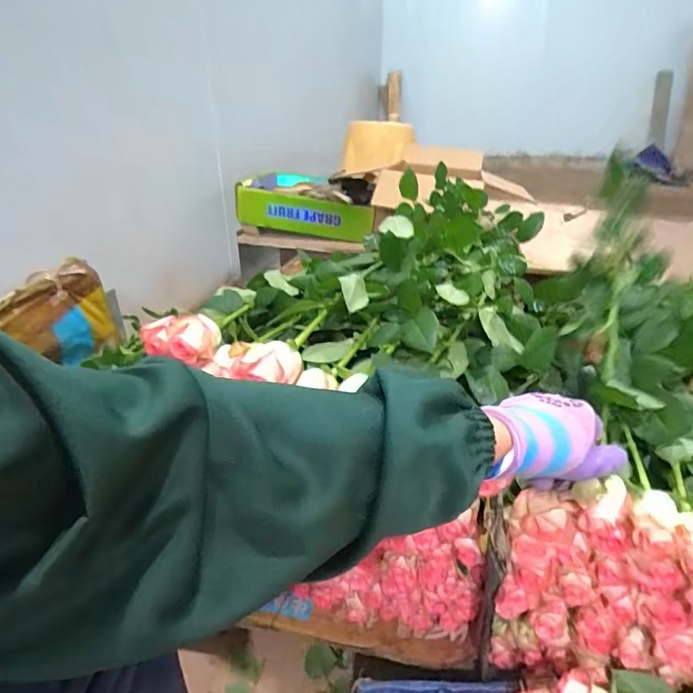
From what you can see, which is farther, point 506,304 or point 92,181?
point 92,181

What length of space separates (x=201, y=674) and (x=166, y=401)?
0.589 m

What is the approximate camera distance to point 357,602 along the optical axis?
0.624 m

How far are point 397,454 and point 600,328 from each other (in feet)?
1.315

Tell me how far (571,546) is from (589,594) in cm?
6.2

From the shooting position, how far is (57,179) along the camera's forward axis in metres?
1.342

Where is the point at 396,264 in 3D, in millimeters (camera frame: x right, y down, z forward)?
(63, -102, 616)

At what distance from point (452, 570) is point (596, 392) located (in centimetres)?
24.4

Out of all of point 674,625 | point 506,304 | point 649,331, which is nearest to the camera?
point 674,625

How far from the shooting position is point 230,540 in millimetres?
277

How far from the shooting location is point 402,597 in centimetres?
59.4

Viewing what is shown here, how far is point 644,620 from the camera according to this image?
0.463m

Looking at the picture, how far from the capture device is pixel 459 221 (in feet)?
2.200

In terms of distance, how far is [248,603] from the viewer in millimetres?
288

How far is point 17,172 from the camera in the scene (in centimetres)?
131.7

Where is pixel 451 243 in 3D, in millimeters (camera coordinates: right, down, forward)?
(147, -144, 694)

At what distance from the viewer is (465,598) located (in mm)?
558

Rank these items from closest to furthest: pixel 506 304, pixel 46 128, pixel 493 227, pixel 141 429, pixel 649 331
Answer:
pixel 141 429 < pixel 649 331 < pixel 506 304 < pixel 493 227 < pixel 46 128

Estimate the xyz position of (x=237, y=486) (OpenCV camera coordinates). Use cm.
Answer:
(-6.1, 7.8, 27.4)

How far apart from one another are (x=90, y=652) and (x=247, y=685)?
17.98 inches

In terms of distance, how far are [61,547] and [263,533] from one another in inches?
3.97

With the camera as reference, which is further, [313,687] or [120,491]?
[313,687]

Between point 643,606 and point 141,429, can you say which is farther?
point 643,606
